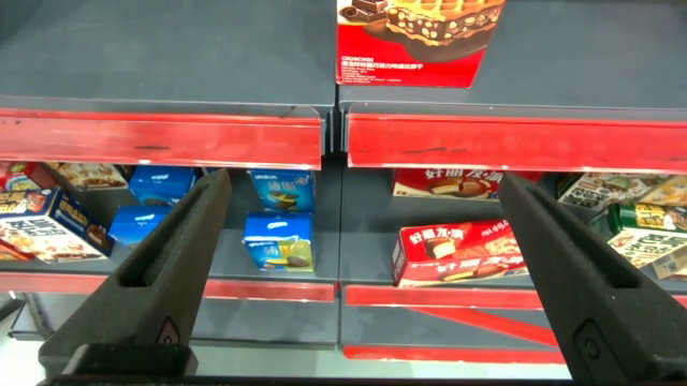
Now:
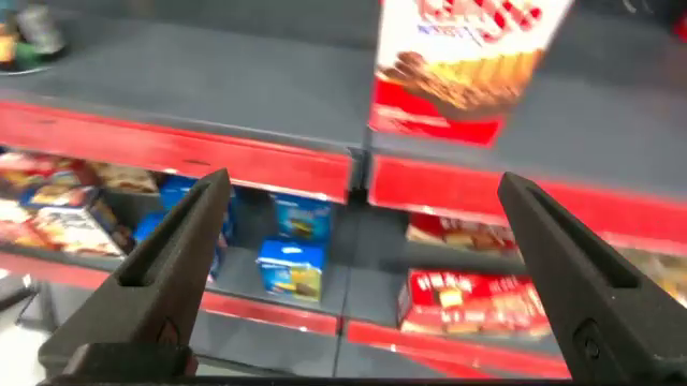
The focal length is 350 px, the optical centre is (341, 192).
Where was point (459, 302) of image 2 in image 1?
[453, 251]
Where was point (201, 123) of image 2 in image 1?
[147, 102]
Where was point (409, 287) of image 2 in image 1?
[401, 244]
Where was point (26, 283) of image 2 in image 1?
[13, 295]
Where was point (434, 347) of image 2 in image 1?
[432, 297]
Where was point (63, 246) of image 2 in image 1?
[36, 254]
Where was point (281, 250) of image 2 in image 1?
[267, 226]
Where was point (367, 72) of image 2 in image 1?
[329, 18]
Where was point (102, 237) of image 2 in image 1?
[76, 240]
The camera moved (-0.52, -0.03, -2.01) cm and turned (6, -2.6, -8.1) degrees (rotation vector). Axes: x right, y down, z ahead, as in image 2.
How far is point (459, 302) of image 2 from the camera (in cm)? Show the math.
Same point in image 1: (453, 251)
Lens distortion: small
Without the rotation = (453, 251) rotated by (-6, 2.6, 8.1) degrees = (461, 308)
Shift in y = 308 - 302 = 6 px, too small to triangulate
Depth by eye ≈ 47.4 cm
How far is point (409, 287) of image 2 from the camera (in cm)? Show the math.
Same point in image 1: (401, 244)
Lens distortion: small
Without the rotation = (401, 244) rotated by (-6, 2.6, 8.1) degrees = (408, 292)
Shift in y = 292 - 287 = 5 px, too small to triangulate
Depth by eye ≈ 49.7 cm
